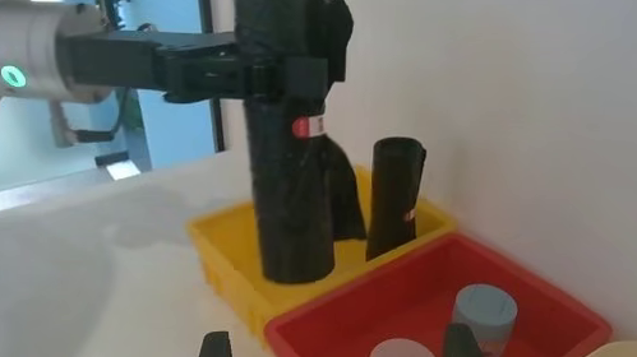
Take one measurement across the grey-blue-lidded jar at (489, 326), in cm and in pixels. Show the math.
Real span ≈ 4.9 cm
Endpoints: (451, 314), (511, 334)
Span in pixels = √((511 - 451)² + (334 - 314)²) = 63 px
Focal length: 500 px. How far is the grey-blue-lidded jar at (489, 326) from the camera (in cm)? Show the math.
Distance = focal length · real span / span in pixels = 500 · 4.9 / 63 = 38.9 cm
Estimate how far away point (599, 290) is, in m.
0.44
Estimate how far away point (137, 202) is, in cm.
67.5
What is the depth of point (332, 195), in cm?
31.2
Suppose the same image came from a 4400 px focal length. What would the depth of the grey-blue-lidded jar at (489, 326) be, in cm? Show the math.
Distance = focal length · real span / span in pixels = 4400 · 4.9 / 63 = 342.2 cm
